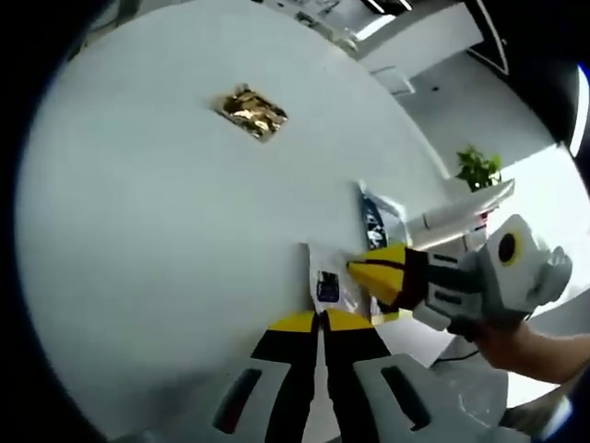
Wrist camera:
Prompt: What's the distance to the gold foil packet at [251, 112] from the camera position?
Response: 6.1 inches

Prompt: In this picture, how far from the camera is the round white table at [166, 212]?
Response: 3.5 inches

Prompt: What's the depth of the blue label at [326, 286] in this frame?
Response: 5.4 inches

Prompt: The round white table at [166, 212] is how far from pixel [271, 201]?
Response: 3.0 inches

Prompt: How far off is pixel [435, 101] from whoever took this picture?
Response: 81.8 inches

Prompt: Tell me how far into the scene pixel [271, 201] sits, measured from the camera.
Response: 5.5 inches

